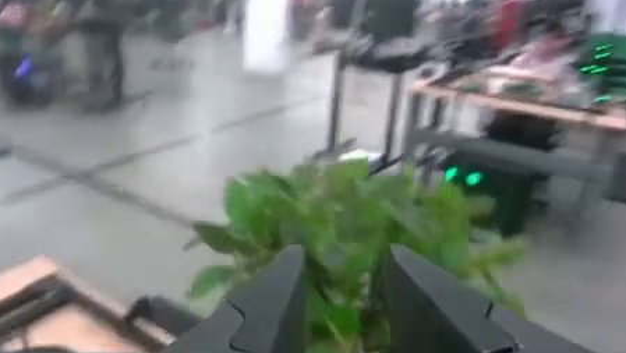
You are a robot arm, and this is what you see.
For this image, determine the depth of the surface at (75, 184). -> 3.15 meters
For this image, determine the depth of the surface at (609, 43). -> 2.89 meters
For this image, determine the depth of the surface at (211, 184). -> 3.27 meters
